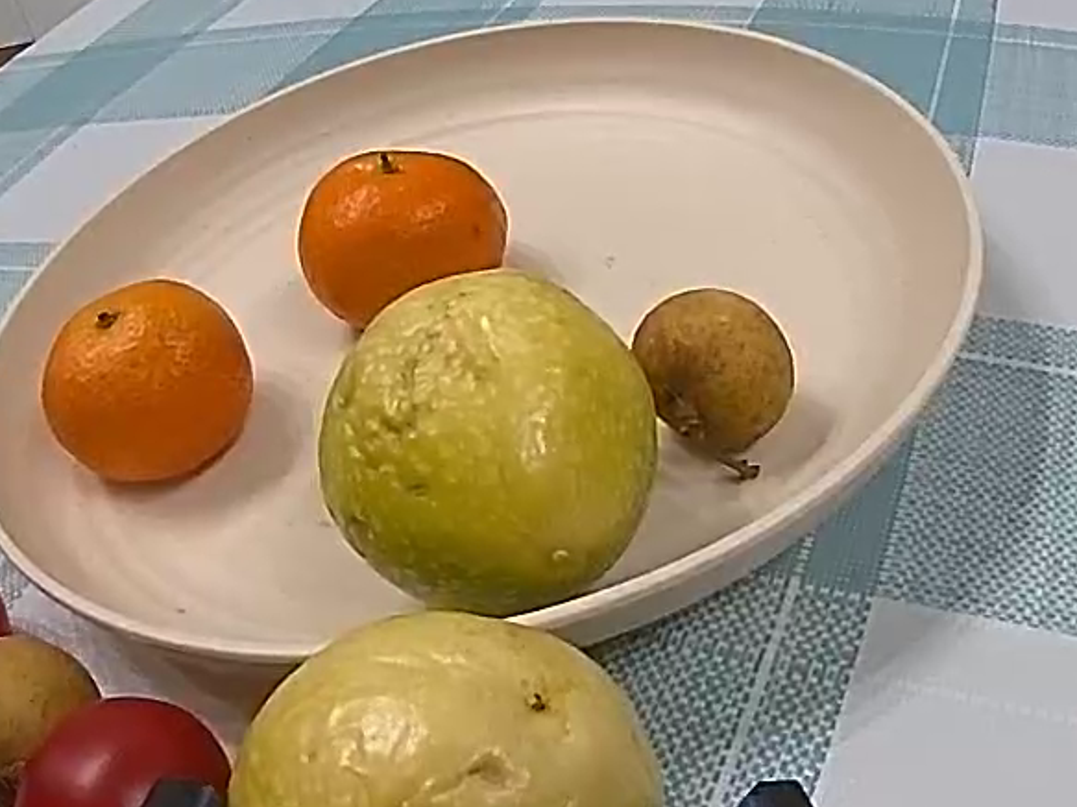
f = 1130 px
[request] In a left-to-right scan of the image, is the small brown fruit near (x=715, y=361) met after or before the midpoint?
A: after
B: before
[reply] A
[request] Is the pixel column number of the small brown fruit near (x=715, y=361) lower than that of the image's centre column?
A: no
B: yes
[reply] A
